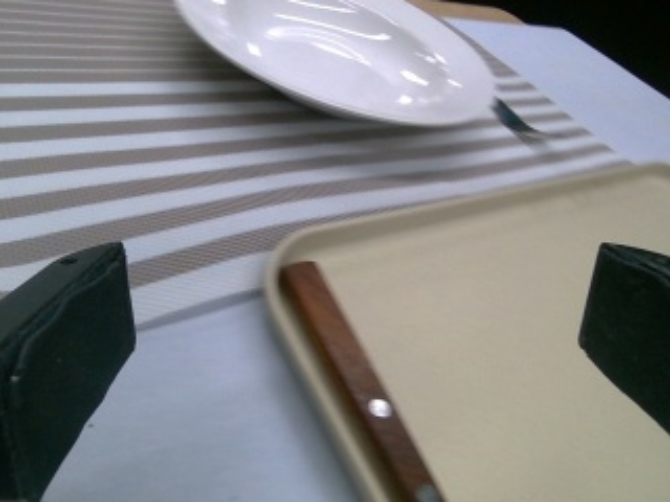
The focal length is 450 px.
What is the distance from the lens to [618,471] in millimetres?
173

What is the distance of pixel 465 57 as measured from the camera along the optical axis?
0.328m

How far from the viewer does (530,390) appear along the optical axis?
0.184m

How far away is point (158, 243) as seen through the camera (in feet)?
0.558

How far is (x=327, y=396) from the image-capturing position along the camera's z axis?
0.141 metres

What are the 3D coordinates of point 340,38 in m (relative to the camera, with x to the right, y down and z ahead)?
(0.003, -0.161, 0.342)

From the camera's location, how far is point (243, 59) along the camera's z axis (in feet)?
0.734

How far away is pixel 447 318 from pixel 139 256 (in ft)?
0.414

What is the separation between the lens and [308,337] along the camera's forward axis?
157 mm

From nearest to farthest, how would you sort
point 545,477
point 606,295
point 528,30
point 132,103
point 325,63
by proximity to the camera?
1. point 606,295
2. point 545,477
3. point 132,103
4. point 325,63
5. point 528,30

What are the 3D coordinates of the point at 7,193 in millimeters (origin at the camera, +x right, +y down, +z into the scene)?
(-125, -22, 163)

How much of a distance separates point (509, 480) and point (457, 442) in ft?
0.067

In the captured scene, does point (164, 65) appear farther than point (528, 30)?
No

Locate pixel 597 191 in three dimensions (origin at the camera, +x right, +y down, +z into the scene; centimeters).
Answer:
(17.8, -4.1, 32.0)

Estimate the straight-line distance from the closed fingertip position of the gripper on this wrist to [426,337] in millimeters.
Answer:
84

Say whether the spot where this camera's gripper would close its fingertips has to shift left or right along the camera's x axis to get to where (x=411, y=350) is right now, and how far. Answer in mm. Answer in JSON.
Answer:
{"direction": "right", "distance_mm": 26}

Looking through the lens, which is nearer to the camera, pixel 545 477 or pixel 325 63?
pixel 545 477

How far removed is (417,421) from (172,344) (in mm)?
88

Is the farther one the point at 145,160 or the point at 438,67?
the point at 438,67

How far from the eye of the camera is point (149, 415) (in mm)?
132

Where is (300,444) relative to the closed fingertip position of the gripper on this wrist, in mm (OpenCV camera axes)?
(-14, 54, 29)

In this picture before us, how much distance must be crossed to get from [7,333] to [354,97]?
0.266 metres

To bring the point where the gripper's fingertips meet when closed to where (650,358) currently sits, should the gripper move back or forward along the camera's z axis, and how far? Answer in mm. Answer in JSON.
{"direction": "back", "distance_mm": 34}

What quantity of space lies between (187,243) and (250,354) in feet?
0.169

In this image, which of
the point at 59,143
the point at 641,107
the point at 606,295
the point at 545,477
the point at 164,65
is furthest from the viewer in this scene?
the point at 641,107

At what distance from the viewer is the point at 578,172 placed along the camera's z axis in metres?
0.337
